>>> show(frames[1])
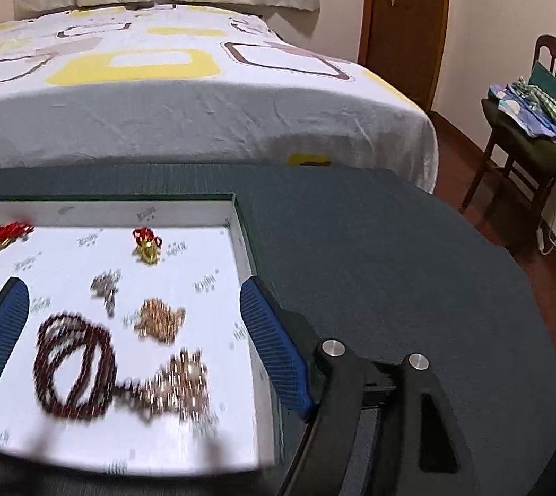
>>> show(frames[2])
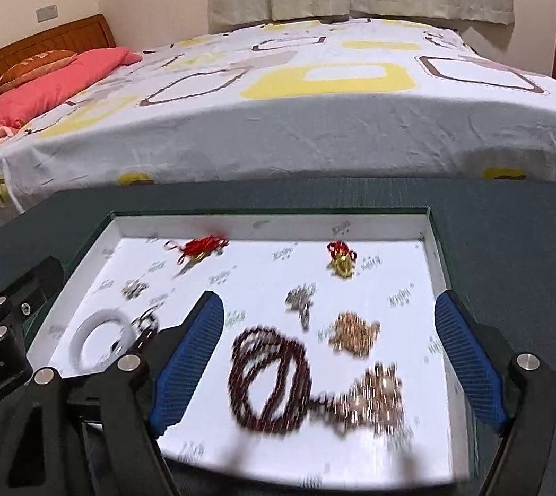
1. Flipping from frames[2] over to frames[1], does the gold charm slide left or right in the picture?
Left.
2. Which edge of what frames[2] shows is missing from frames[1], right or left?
Left.
